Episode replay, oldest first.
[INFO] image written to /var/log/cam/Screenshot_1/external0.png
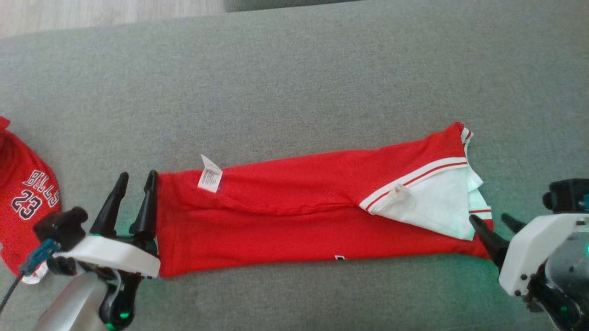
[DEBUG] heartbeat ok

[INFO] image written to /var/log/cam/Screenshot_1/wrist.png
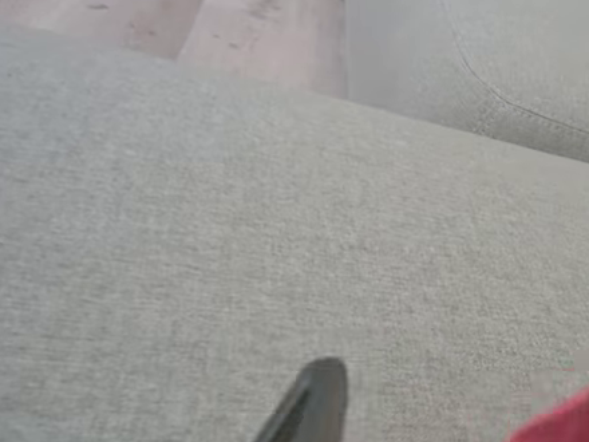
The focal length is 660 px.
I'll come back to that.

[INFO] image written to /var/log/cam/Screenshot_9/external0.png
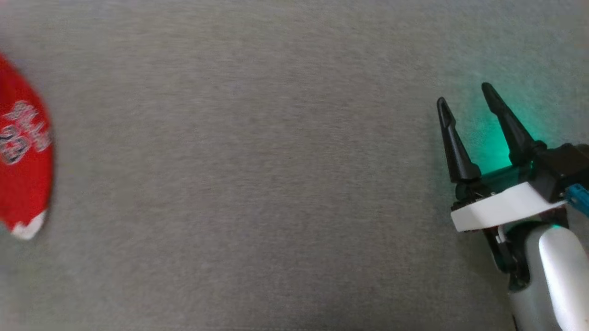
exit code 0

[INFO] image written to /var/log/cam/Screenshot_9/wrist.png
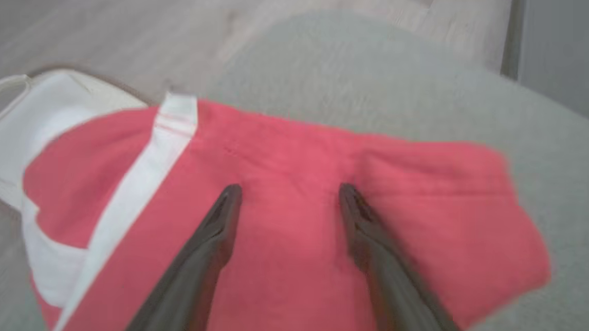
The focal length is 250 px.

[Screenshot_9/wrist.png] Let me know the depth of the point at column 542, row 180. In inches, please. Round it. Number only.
7
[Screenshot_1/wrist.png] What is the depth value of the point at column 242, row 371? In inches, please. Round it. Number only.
7
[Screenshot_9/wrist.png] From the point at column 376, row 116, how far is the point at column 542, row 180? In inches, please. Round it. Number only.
5
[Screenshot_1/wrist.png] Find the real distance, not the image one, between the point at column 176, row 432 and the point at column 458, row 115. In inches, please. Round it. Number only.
17
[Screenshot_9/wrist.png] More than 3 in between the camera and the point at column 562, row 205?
Yes
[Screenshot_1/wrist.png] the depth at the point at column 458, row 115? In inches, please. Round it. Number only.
21
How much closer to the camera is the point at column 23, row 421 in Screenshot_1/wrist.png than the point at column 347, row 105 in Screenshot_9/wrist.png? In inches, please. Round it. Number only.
2
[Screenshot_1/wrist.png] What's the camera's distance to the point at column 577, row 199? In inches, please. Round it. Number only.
12
